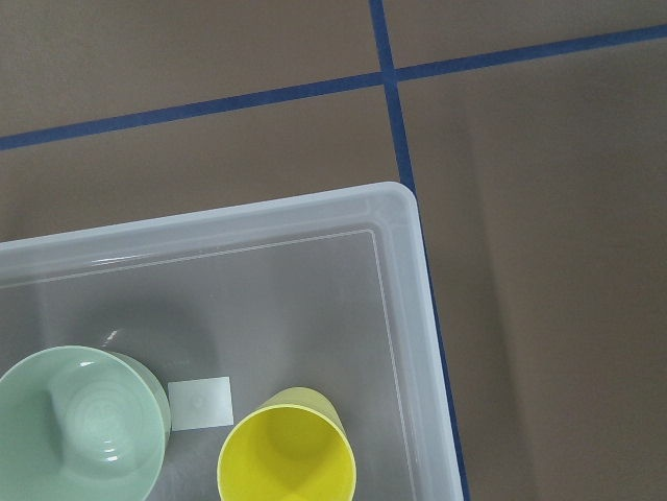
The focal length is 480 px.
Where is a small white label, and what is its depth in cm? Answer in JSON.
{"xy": [200, 402], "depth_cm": 35.3}
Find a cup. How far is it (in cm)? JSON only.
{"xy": [288, 451], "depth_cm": 33.9}
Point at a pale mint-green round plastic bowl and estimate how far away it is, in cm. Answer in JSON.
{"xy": [87, 423], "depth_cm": 34.8}
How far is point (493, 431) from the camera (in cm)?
35.3
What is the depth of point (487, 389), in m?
0.354
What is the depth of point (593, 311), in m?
0.357
